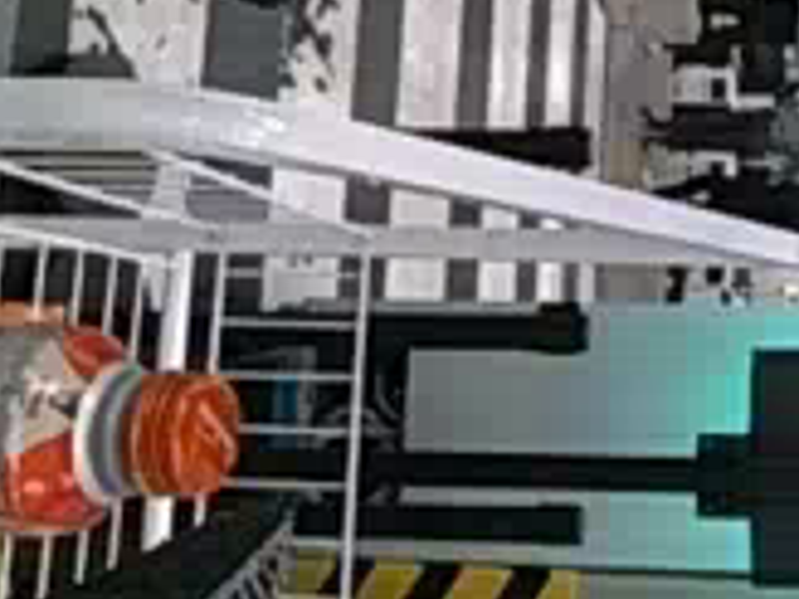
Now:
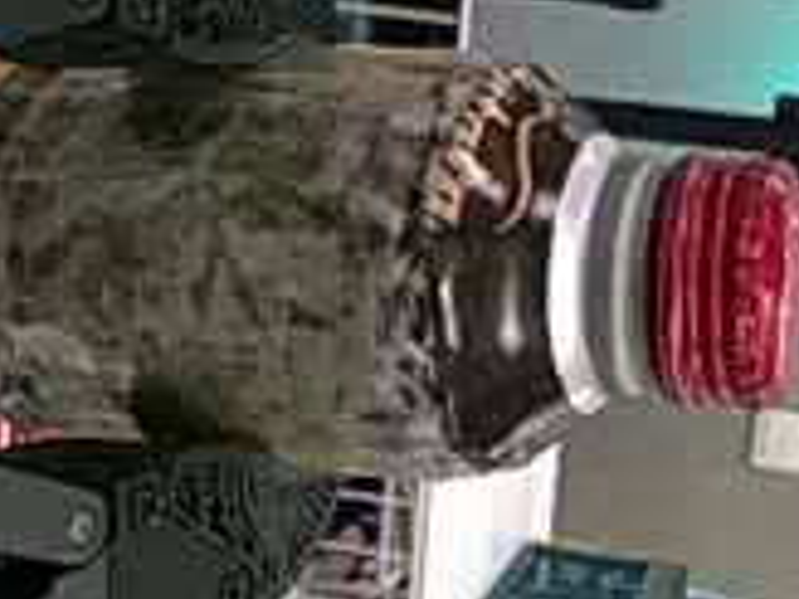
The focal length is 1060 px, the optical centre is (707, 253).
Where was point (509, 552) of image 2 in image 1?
out of view
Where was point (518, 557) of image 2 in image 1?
out of view
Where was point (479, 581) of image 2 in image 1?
out of view
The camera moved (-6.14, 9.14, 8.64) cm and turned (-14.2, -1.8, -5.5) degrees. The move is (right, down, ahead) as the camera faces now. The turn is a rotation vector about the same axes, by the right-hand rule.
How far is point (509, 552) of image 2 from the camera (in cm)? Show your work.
Same point in image 1: out of view, so can't triangulate
Depth ≈ 148.7 cm
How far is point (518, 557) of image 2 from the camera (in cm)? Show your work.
Same point in image 1: out of view, so can't triangulate
Depth ≈ 153.4 cm
